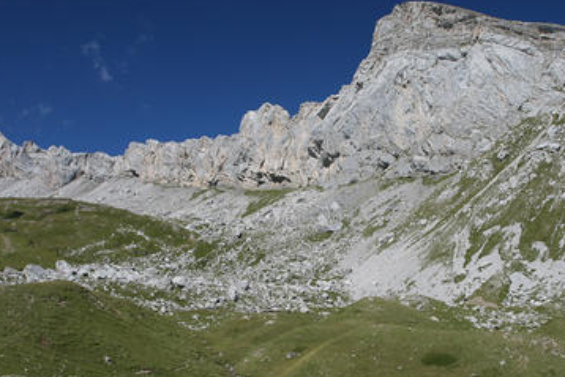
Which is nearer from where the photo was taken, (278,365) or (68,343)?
(68,343)

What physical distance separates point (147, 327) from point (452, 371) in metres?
43.9

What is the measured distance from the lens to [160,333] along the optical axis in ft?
252

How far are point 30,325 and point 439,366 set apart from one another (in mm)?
49781

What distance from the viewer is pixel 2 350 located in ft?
186

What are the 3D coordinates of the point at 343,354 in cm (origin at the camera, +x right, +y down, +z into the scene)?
(842, 2241, 6655)

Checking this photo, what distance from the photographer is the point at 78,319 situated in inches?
2628

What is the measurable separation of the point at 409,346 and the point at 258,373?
70.8ft

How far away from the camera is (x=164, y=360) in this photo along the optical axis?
6617 centimetres

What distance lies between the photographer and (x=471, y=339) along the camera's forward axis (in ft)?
215

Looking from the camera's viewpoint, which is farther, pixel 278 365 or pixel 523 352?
pixel 278 365

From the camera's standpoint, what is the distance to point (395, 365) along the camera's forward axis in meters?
64.0

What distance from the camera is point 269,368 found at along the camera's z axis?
2841 inches

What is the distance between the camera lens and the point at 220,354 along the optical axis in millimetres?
79643

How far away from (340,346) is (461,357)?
16272 millimetres

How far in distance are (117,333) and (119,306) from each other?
11657 mm

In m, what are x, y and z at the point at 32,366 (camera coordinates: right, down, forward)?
(-25.68, 18.70, 54.97)

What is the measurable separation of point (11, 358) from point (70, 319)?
10619mm

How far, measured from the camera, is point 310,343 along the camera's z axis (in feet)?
253

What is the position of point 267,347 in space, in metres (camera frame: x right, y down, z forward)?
(-1.99, 25.11, 78.75)
